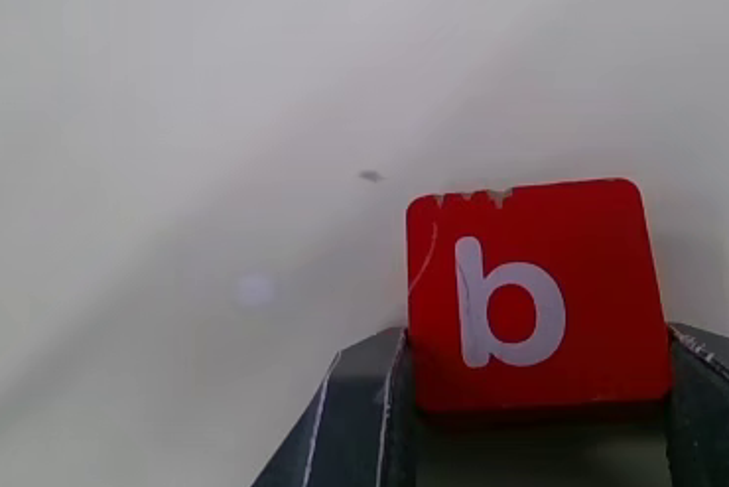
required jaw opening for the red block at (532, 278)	3 cm
